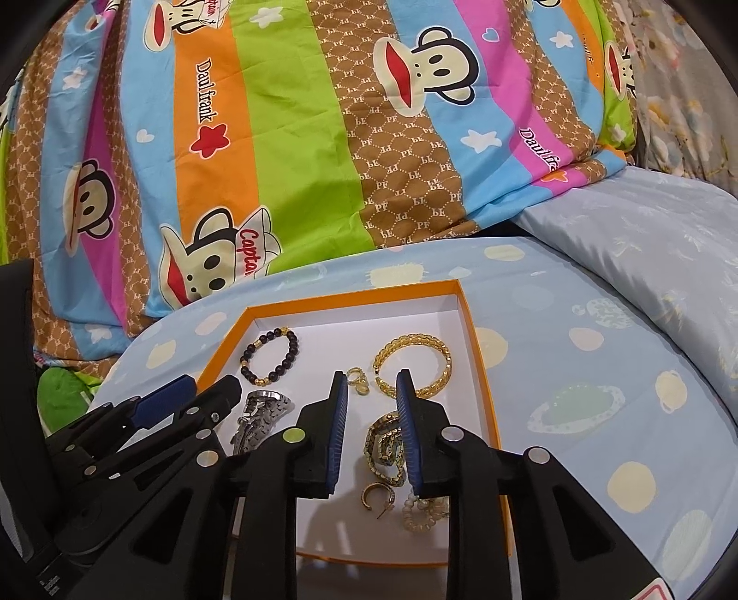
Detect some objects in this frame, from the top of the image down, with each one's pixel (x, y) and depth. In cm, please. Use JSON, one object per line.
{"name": "orange and white box", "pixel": [342, 332], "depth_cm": 25.5}
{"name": "black bead bracelet", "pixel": [280, 369], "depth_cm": 22.4}
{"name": "gold hoop earring", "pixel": [360, 383], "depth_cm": 20.0}
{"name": "gold bangle", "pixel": [433, 388], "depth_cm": 17.9}
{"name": "silver wristwatch", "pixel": [263, 408], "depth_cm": 18.1}
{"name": "white pearl bracelet", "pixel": [435, 509], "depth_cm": 11.6}

